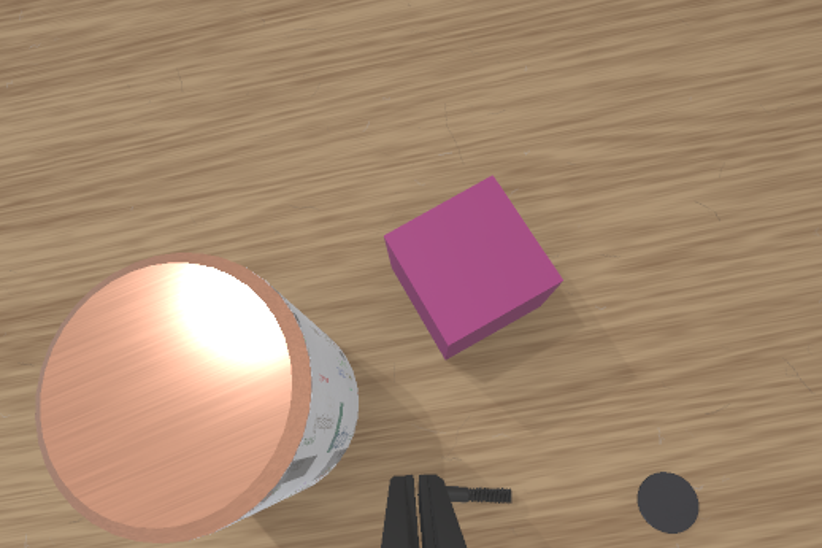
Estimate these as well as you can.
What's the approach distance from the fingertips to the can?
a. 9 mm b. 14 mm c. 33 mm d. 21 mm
c. 33 mm
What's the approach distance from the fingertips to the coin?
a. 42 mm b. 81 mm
b. 81 mm
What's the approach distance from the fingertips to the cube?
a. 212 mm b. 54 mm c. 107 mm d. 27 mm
c. 107 mm
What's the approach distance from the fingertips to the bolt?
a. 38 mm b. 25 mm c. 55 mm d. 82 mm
d. 82 mm
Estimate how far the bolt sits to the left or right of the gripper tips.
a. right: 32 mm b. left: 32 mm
a. right: 32 mm
